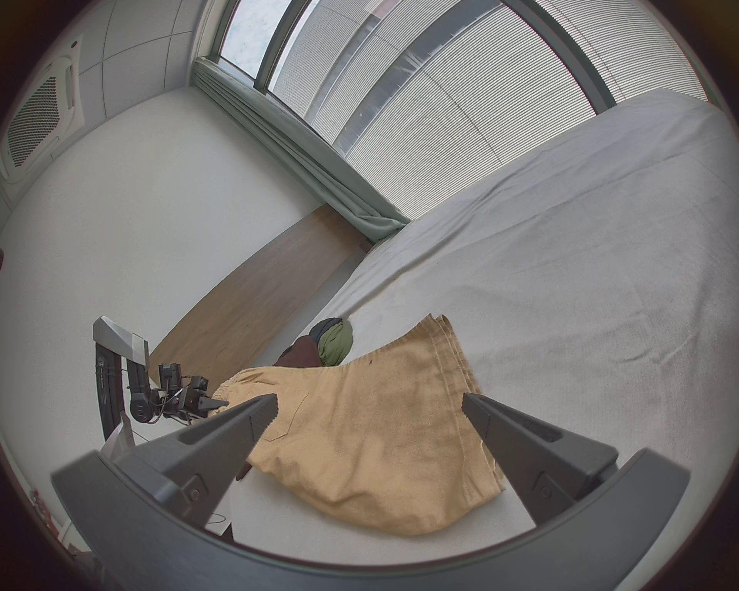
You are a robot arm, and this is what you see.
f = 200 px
Is it the case that the point at (x=408, y=202) is closer to the camera than the point at (x=467, y=446)?
[A] Yes
[B] No
B
Say which is more distant from the camera: the point at (x=338, y=343) or the point at (x=463, y=465).
[A] the point at (x=338, y=343)
[B] the point at (x=463, y=465)
A
Relative to the point at (x=511, y=346), how far back does the point at (x=355, y=167) sit?
[A] 383.7 cm
[B] 96.9 cm
[C] 192.9 cm
B
What's the spatial distance between the point at (x=355, y=167) and the point at (x=338, y=343)?
[A] 41.5 cm
[B] 81.8 cm
[C] 58.3 cm
[D] 114.9 cm
D
How far away does the point at (x=332, y=120) sit from the point where this was shot?
[A] 62.5 cm
[B] 38.9 cm
[C] 161.4 cm
[D] 100.4 cm
D
distance the point at (x=467, y=446) and the point at (x=463, y=465)
1.6 cm
